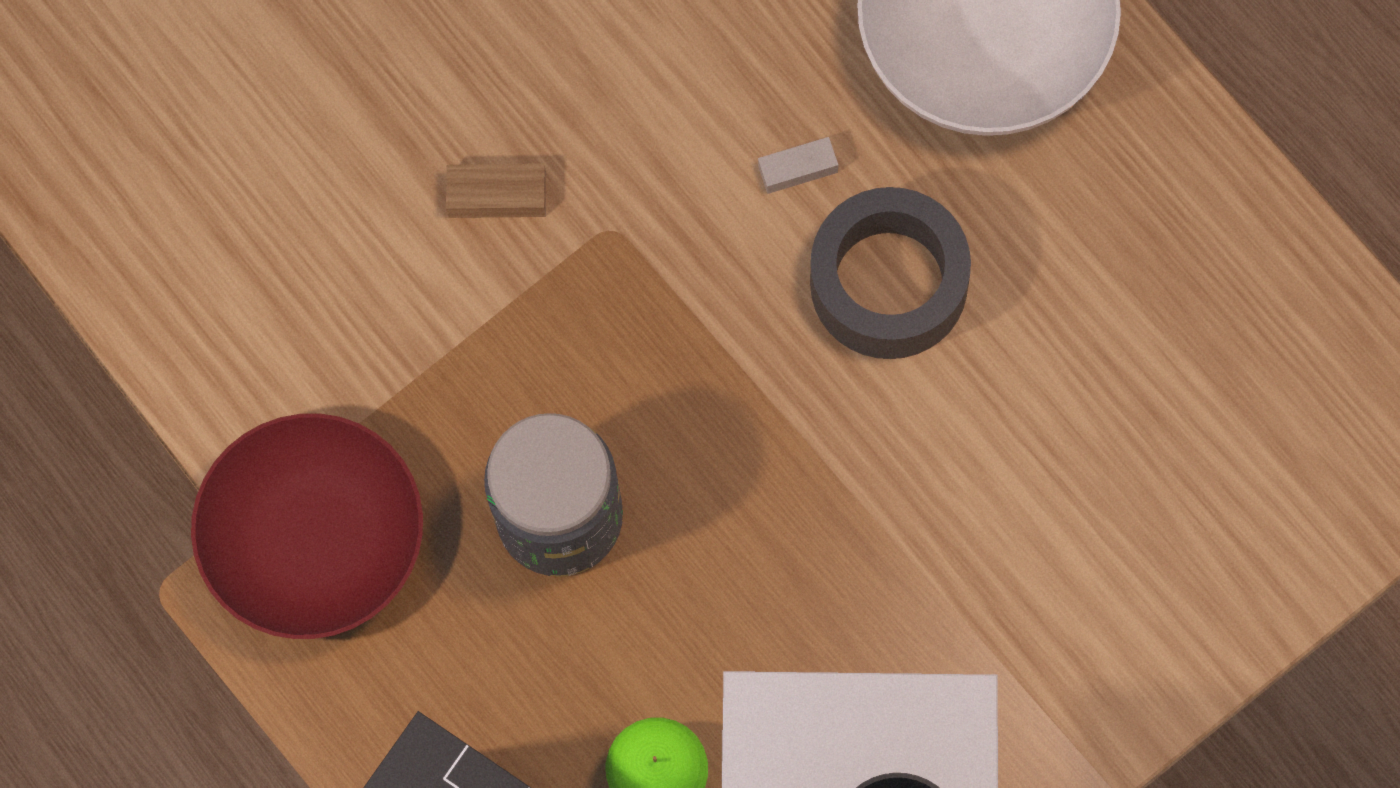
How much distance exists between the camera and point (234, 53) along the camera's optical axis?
262.9cm

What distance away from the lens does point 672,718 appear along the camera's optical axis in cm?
248.5

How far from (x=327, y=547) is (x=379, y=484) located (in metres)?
0.057

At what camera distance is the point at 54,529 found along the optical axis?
11.429ft

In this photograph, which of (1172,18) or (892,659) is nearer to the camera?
(892,659)

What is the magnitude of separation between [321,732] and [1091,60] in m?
0.722

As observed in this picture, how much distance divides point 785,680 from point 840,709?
0.039 meters

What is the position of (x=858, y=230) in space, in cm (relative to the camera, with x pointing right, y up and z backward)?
(11.2, 11.6, -255.1)

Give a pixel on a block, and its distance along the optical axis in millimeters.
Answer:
[798, 165], 2576 millimeters

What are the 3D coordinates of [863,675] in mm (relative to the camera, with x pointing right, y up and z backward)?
(103, -177, -2269)

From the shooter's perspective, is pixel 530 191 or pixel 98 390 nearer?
pixel 530 191

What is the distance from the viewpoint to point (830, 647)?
2.496 m

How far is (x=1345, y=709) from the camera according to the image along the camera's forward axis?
11.167 ft

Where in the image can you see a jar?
(554,494)

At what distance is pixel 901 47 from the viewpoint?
260.1 centimetres

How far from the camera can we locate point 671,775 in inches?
94.93

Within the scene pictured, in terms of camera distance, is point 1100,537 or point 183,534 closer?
point 1100,537

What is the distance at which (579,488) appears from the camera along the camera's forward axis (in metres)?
2.404

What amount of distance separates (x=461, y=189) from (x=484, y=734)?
15.41 inches
